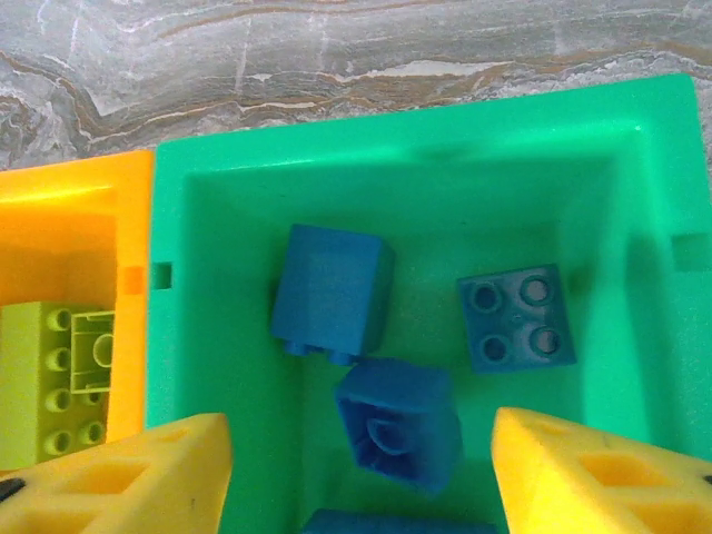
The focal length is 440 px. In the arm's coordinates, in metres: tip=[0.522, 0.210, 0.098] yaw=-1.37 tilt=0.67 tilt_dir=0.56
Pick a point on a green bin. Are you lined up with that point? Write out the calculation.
Green bin: pixel (423, 167)
Spot straight below the gripper: (397, 405)
Error right in the picture ≈ 0.015 m
Error up in the picture ≈ 0.060 m
Picture right, in the arm's axes = (cos(yaw), sin(yaw)) = (cos(-1.37), sin(-1.37)) = (0.199, -0.980)
Picture up, in the arm's axes = (-sin(yaw), cos(yaw)) = (0.980, 0.199)
Move = error right × picture right + error up × picture up = 0.015 × (0.199, -0.980) + 0.060 × (0.980, 0.199) = (0.062, -0.003) m
New position = tip + move = (0.522, 0.210) + (0.062, -0.003) = (0.584, 0.207) m
Length of the move = √(0.062² + (-0.003)²) = 0.062 m
Lined up (within 0.02 m)? 0.062 ≥ 0.02, so no
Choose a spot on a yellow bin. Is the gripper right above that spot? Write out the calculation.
Yellow bin: pixel (67, 211)
Spot straight below the gripper: (397, 405)
Error right in the picture ≈ -0.101 m
Error up in the picture ≈ 0.062 m
Picture right, in the arm's axes = (cos(yaw), sin(yaw)) = (cos(-1.37), sin(-1.37)) = (0.199, -0.980)
Picture up, in the arm's axes = (-sin(yaw), cos(yaw)) = (0.980, 0.199)
Move = error right × picture right + error up × picture up = -0.101 × (0.199, -0.980) + 0.062 × (0.980, 0.199) = (0.041, 0.111) m
New position = tip + move = (0.522, 0.210) + (0.041, 0.111) = (0.563, 0.321) m
Length of the move = √(0.041² + 0.111²) = 0.118 m
Lined up (within 0.02 m)? 0.118 ≥ 0.02, so no
